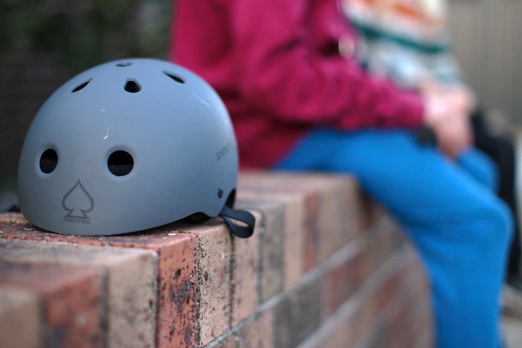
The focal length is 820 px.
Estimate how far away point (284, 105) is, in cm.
119.2
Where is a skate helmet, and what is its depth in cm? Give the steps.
Pixel: (129, 152)
Edges: (20, 165), (234, 141)
Apparent span = sqrt((234 - 20)^2 + (165 - 141)^2) = 215 px
Actual span ≈ 21.8 cm
Depth = focal length * actual span / apparent span = 820 * 21.8 / 215 = 83.1 cm
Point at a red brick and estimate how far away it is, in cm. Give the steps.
Pixel: (212, 282)
Edges: (211, 340), (215, 224)
Apparent span = sqrt((215 - 211)^2 + (340 - 224)^2) = 116 px
Actual span ≈ 12.1 cm
Depth = focal length * actual span / apparent span = 820 * 12.1 / 116 = 85.5 cm
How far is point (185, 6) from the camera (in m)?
1.224
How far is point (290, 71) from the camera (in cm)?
115.6
